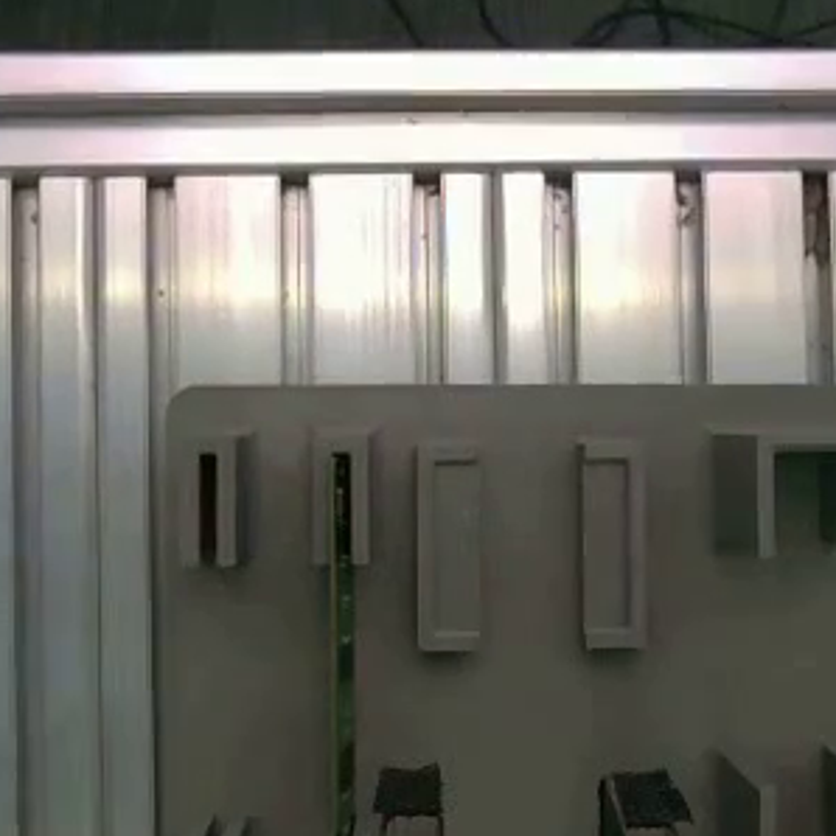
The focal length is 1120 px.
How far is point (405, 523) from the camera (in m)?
0.321
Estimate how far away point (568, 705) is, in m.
0.324
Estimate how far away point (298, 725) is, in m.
0.321
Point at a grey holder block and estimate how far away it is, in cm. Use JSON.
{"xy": [447, 467], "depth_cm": 31.6}
